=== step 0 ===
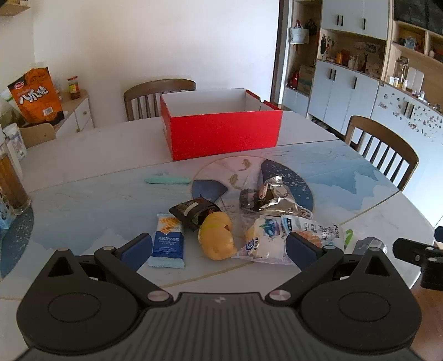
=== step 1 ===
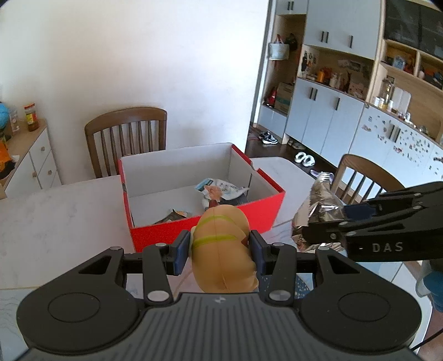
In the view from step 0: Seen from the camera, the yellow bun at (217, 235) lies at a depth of 256 mm.
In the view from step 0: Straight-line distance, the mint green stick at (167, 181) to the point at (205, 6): 1183 mm.
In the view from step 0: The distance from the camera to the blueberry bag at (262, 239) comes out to 256 mm.
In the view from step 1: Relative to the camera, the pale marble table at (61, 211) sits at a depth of 387 mm.
